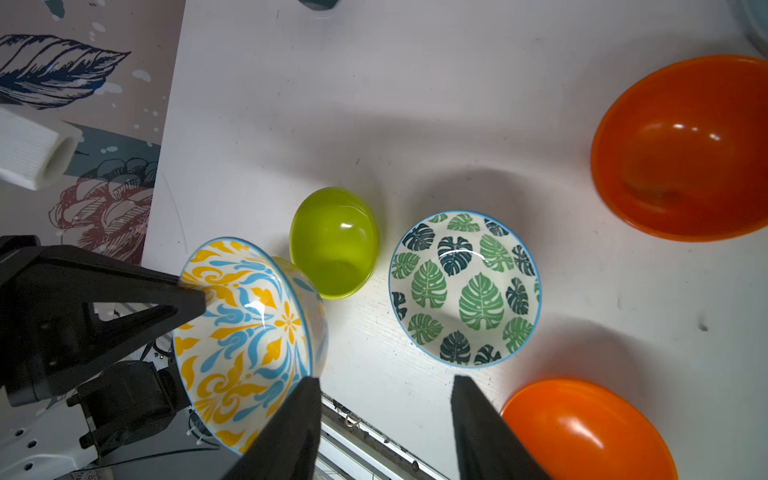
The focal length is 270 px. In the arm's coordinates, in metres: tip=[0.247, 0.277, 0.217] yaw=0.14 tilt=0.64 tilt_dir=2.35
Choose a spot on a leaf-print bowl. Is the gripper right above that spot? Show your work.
Leaf-print bowl: at (465, 287)
Going straight down, the gripper lands at: (460, 301)
Gap right in the picture: about 0.004 m
Gap up in the picture: about 0.014 m
Picture right, in the arm's axes = (cos(yaw), sin(yaw)) = (cos(0.14), sin(0.14)) = (0.990, 0.140)
Picture up, in the arm's axes = (-sin(yaw), cos(yaw)) = (-0.140, 0.990)
Move = gap right * picture right + gap up * picture up = 0.004 * (0.990, 0.140) + 0.014 * (-0.140, 0.990) = (0.002, 0.014) m
New position = tip + move = (0.247, 0.277) + (0.002, 0.014) = (0.249, 0.291) m
Length of the move = sqrt(0.002^2 + 0.014^2) = 0.014 m
Lined up (within 0.02 m)? 0.014 < 0.02, so yes
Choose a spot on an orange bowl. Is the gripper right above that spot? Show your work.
Orange bowl: at (681, 149)
Going straight down, the gripper lands at: (460, 301)
Gap right in the picture: about 0.167 m
Gap up in the picture: about 0.121 m
Picture right, in the arm's axes = (cos(yaw), sin(yaw)) = (cos(0.14), sin(0.14)) = (0.990, 0.140)
Picture up, in the arm's axes = (-sin(yaw), cos(yaw)) = (-0.140, 0.990)
Move = gap right * picture right + gap up * picture up = 0.167 * (0.990, 0.140) + 0.121 * (-0.140, 0.990) = (0.148, 0.143) m
New position = tip + move = (0.247, 0.277) + (0.148, 0.143) = (0.395, 0.420) m
Length of the move = sqrt(0.148^2 + 0.143^2) = 0.206 m
Lined up (within 0.02 m)? 0.206 >= 0.02, so no
